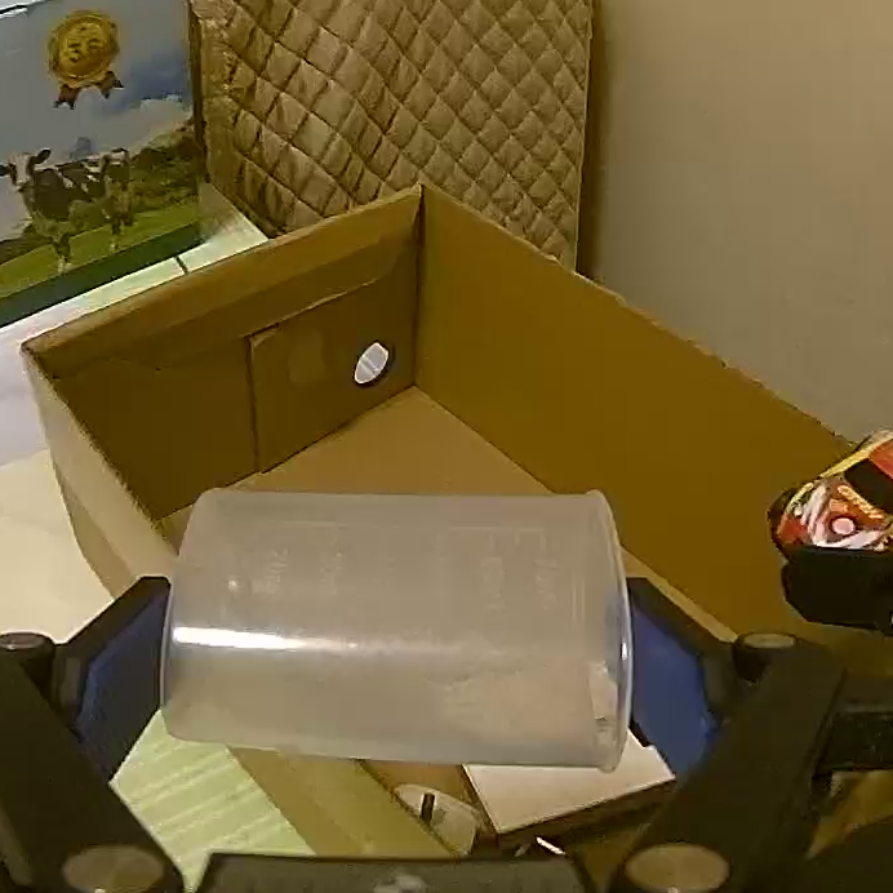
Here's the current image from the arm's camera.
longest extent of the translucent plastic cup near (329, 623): 6.5 cm
